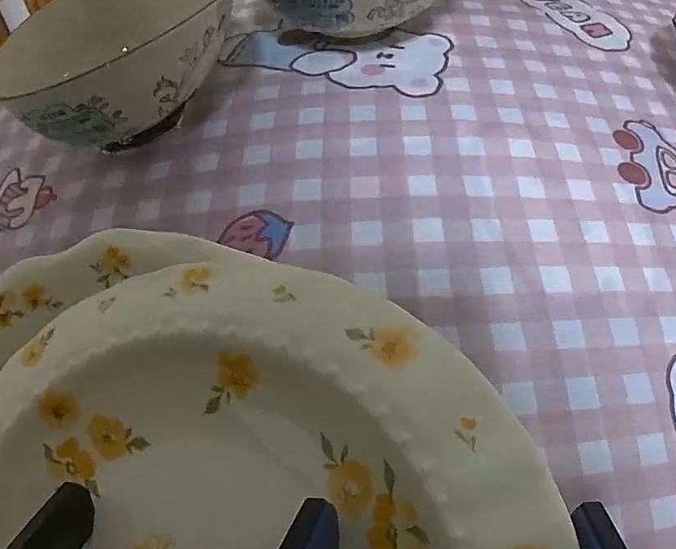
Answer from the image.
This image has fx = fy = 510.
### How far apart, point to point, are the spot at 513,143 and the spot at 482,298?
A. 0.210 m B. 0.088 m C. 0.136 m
B

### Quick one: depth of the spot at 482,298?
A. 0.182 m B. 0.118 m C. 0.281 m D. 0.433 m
A

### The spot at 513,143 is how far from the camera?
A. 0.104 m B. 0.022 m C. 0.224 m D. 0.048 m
C

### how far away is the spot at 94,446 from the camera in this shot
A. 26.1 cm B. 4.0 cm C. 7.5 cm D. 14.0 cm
D

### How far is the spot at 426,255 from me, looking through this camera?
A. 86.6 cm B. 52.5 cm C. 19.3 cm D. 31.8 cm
C

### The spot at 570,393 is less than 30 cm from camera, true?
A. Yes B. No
A

